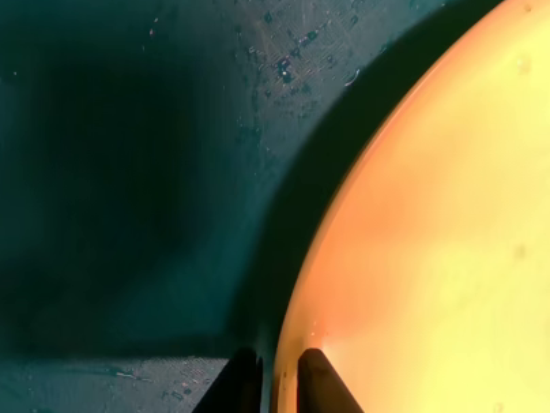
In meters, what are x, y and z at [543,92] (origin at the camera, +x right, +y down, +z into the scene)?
(0.062, -0.026, 0.101)

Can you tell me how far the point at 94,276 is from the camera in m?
0.091

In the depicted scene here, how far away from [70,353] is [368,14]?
0.309 feet

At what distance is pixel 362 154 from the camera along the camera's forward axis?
0.095 m

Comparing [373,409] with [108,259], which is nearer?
[108,259]

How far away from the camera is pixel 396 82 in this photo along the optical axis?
0.304ft

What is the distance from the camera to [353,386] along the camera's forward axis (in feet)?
0.362

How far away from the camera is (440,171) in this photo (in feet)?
0.329

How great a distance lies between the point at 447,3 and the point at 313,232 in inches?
2.17

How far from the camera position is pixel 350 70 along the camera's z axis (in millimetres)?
91

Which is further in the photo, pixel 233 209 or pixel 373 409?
pixel 373 409

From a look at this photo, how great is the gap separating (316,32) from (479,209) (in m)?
0.057

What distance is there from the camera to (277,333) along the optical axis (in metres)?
0.102

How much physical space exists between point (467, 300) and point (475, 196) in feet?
0.089

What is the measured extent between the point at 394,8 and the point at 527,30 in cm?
3.2

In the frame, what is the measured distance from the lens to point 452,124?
9.8cm

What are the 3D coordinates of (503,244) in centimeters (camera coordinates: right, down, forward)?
(5.7, 1.0, 10.9)

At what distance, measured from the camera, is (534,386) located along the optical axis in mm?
125

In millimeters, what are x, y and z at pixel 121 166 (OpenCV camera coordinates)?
(-30, -8, 87)
